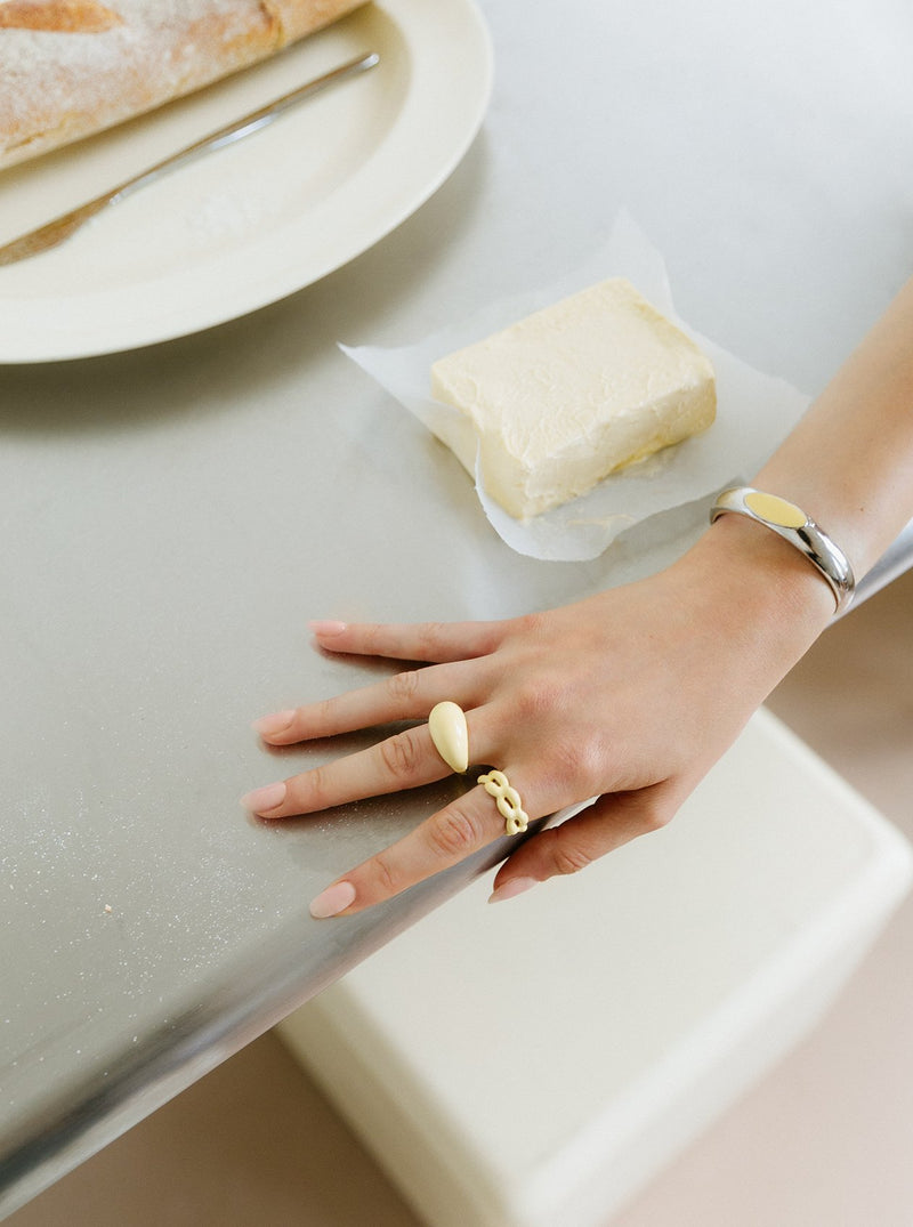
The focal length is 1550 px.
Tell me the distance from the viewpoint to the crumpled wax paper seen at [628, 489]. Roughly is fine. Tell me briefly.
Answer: About 22 inches from the camera.
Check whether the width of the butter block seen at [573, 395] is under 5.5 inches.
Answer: yes
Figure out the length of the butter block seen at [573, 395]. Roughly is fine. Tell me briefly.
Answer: I'd say 4 inches.
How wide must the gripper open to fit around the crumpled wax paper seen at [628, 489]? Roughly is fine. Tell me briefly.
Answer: 6 inches
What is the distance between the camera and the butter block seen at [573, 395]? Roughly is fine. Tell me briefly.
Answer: It's about 22 inches away.
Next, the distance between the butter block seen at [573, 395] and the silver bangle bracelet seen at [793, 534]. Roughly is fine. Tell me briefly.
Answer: They're about 4 inches apart.
